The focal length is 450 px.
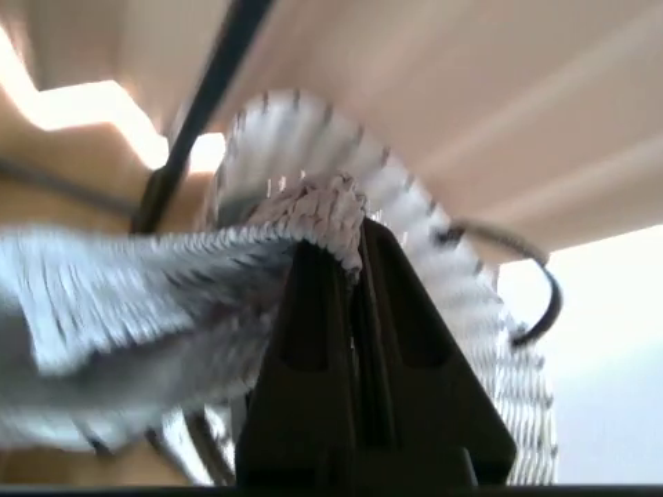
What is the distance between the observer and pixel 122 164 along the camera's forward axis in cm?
75.1

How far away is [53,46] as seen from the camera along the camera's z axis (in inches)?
24.35

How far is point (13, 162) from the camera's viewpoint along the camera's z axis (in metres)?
0.668

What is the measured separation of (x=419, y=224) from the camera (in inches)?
20.01

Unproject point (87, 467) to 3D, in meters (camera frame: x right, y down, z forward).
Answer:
(-0.358, 0.321, 0.638)

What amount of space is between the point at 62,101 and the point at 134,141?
0.124 meters

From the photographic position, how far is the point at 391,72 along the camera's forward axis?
2.097ft

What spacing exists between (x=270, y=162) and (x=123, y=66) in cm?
32.8

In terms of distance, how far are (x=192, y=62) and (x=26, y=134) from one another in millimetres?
299

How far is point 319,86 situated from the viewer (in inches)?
25.96

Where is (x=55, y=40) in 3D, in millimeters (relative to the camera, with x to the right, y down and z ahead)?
(-385, -291, 608)

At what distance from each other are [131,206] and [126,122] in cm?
14.5

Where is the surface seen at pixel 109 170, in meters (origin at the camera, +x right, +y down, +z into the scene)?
(-0.373, -0.131, 0.739)

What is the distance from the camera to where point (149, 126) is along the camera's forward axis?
0.774m

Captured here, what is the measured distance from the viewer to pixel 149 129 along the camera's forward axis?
775mm

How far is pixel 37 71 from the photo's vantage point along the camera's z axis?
0.668m

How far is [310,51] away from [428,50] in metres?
0.157

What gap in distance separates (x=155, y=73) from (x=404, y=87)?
369mm
